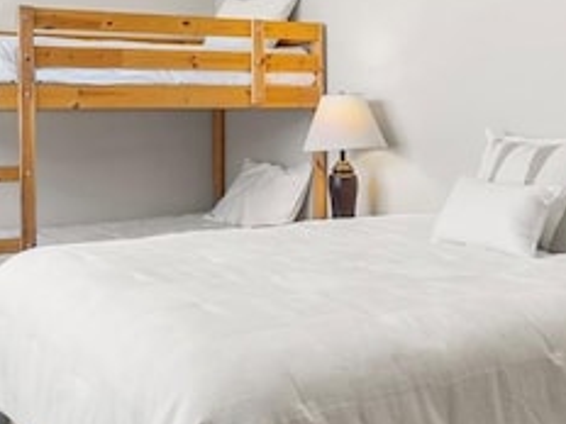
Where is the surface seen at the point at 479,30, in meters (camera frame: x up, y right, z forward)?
(0.69, 0.73, 3.17)

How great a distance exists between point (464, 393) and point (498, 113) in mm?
1725

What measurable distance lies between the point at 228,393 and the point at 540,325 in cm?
72

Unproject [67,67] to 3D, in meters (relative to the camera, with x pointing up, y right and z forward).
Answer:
(0.58, -0.86, 3.15)

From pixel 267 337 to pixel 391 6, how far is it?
7.71ft

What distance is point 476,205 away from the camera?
8.30ft

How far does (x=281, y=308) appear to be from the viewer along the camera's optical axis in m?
1.74

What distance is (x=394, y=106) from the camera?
11.8 ft

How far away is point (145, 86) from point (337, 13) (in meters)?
1.06

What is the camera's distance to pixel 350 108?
3468 millimetres

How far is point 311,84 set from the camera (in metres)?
3.90

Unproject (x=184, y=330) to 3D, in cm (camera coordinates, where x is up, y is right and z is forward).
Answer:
(-22, -19, 158)

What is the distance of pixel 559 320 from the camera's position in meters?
1.81

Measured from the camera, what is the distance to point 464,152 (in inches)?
129

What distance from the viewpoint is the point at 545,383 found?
68.0 inches

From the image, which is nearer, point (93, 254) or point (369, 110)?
point (93, 254)

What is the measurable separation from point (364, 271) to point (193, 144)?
8.65 feet

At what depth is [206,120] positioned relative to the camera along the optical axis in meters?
4.64

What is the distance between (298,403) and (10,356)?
0.94 m
